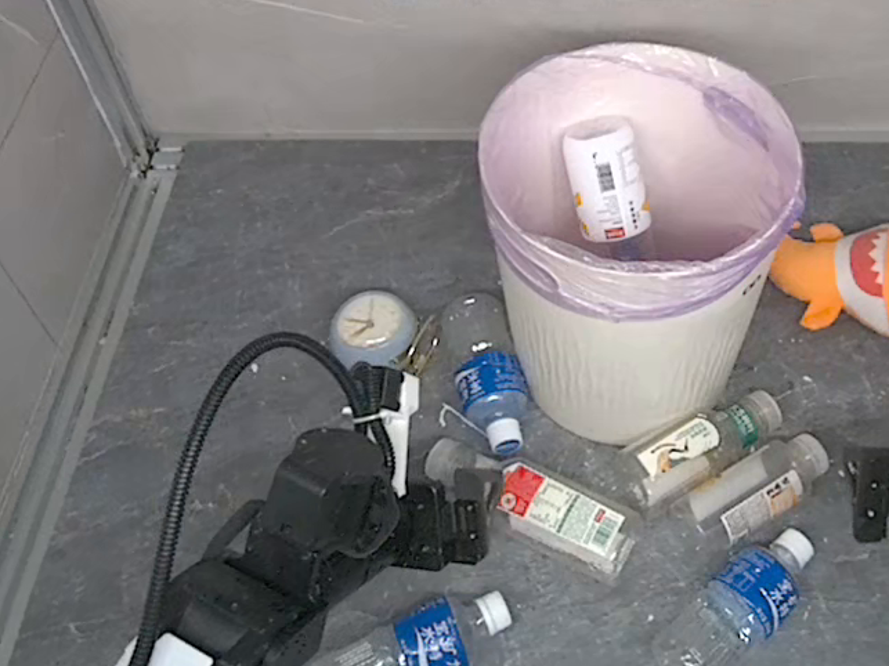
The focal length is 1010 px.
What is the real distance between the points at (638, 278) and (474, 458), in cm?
31.1
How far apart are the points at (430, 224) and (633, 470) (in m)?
0.402
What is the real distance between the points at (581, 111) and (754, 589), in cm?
44.0
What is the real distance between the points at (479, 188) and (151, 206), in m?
0.587
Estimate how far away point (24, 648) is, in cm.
86.1
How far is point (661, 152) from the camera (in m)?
0.971
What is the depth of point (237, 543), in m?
0.633
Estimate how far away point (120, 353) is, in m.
1.045
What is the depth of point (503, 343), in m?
0.950
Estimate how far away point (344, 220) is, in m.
1.151
